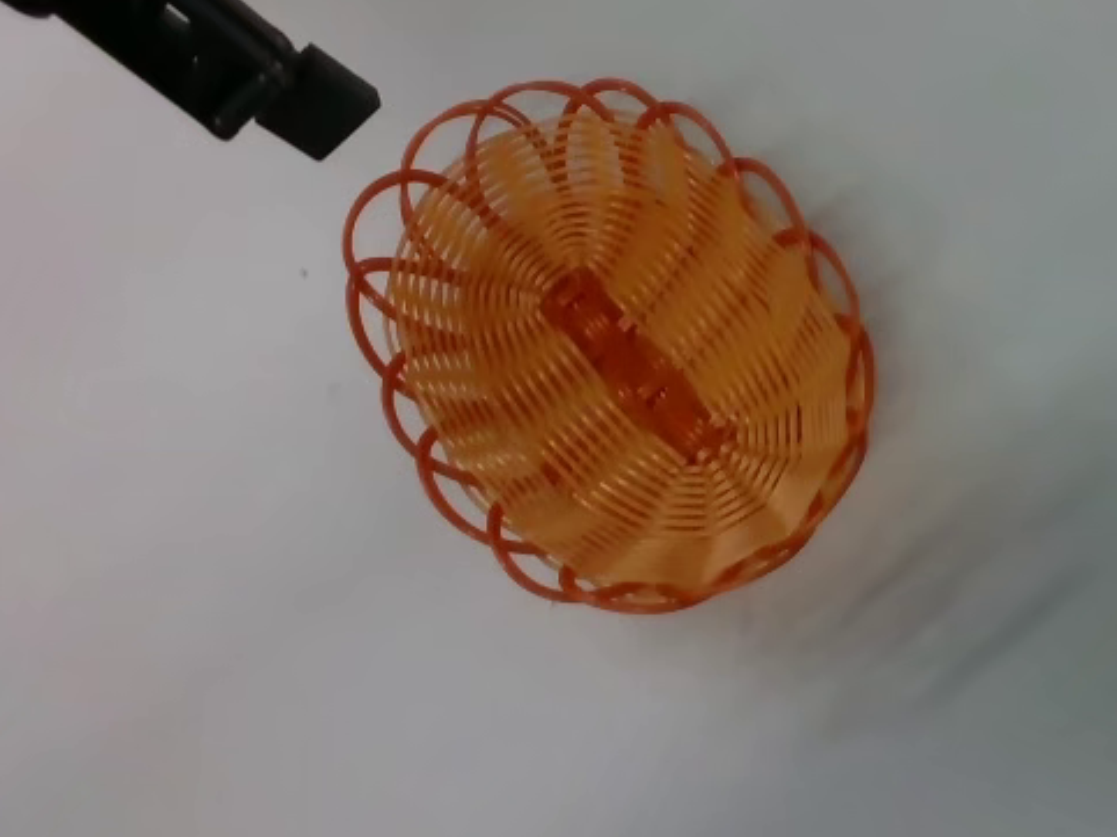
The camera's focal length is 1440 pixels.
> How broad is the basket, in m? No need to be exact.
Around 0.12 m, I'd say.
